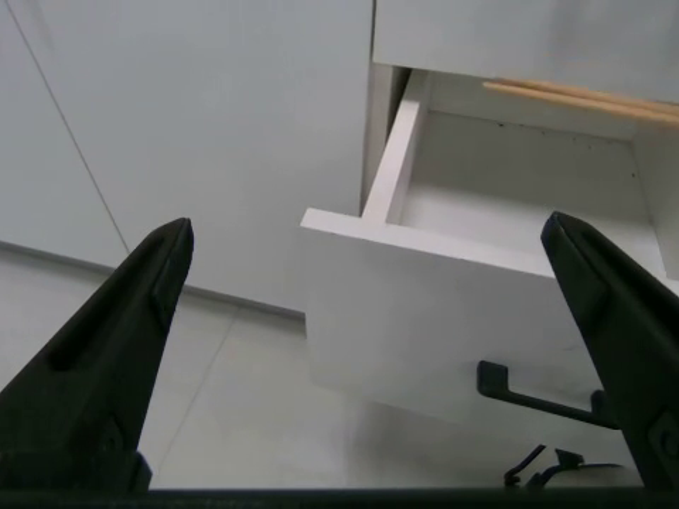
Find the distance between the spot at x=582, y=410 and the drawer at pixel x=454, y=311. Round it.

In the real scene, the spot at x=582, y=410 and the drawer at pixel x=454, y=311 are separated by 0.12 meters, point to point.

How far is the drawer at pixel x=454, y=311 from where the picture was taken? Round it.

From where the picture was taken, the drawer at pixel x=454, y=311 is about 0.31 meters away.

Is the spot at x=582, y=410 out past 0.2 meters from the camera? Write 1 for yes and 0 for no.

1

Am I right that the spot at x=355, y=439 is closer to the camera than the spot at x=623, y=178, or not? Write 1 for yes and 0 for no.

0

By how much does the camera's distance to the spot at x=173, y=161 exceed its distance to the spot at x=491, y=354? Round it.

Relative to the camera, the spot at x=173, y=161 is deeper than the spot at x=491, y=354 by 0.24 meters.

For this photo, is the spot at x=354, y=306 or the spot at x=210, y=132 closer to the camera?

Between the spot at x=354, y=306 and the spot at x=210, y=132, the one that comes first in depth is the spot at x=354, y=306.

